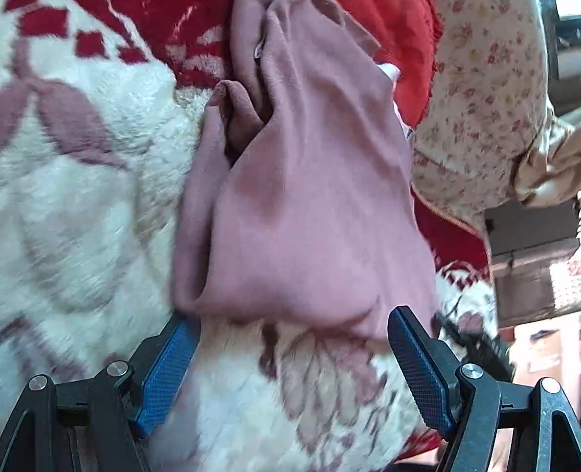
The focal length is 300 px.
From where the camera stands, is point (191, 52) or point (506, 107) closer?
point (191, 52)

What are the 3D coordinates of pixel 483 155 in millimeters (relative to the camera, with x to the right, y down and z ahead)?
(532, -221, 686)

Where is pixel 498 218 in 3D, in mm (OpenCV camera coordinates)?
(880, -75, 1060)

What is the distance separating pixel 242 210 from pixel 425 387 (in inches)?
4.30

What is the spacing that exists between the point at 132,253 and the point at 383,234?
25.2 centimetres

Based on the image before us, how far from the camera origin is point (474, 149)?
26.02 inches

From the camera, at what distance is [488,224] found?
104.7 centimetres

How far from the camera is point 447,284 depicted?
612mm

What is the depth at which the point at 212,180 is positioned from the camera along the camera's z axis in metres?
0.136

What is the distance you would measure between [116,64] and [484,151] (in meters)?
0.854

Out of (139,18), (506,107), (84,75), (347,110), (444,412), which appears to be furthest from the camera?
(506,107)

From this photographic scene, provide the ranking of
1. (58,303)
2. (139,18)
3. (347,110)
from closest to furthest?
(58,303) → (139,18) → (347,110)

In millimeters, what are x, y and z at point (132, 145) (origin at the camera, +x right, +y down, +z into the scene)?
(-73, -42, 122)

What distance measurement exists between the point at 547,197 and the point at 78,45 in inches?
46.16

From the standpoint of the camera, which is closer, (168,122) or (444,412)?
(444,412)

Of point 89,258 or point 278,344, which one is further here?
point 278,344

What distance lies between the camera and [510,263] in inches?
45.49

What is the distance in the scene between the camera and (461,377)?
71mm

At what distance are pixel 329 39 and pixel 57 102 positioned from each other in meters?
0.211

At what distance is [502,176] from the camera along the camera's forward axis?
763 millimetres

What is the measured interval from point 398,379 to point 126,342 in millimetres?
314

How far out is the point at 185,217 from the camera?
12.4 centimetres

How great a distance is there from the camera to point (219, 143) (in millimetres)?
141
